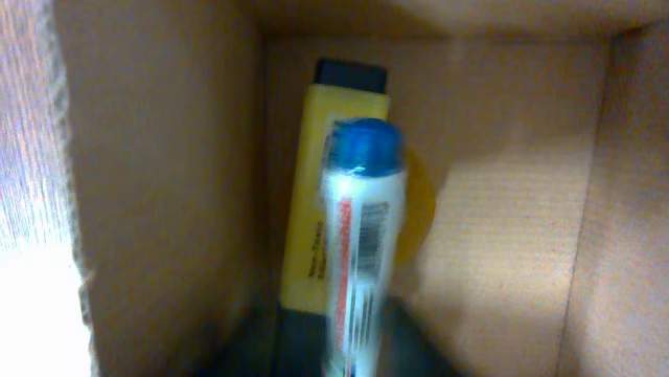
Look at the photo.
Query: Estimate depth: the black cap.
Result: 4.0 inches
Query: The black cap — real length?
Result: 0.8 inches
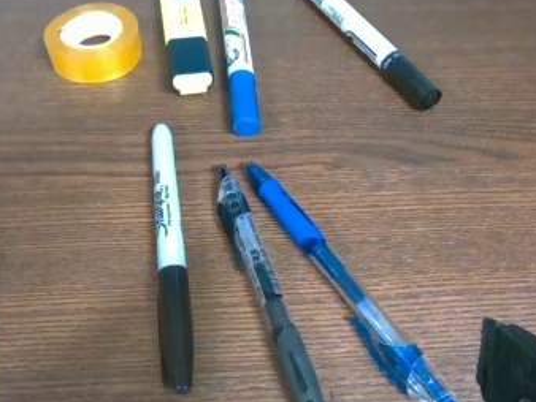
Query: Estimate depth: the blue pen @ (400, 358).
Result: 7.8 inches
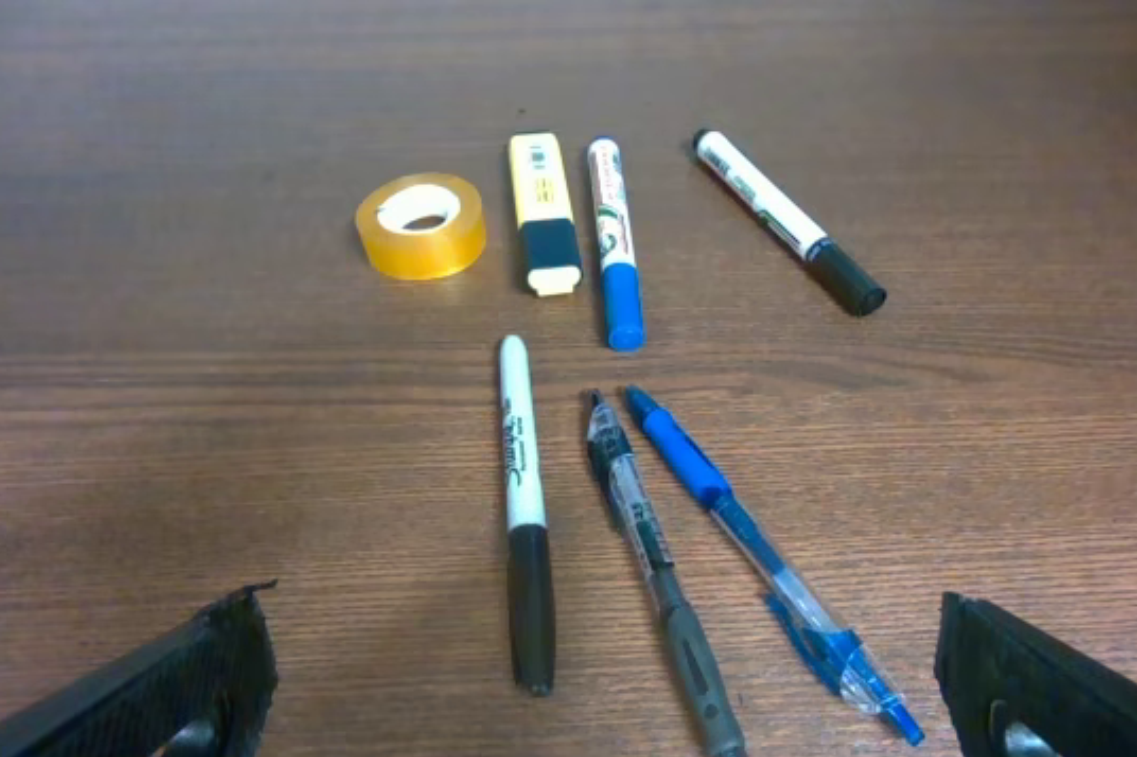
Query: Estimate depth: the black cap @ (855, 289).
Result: 11.4 inches
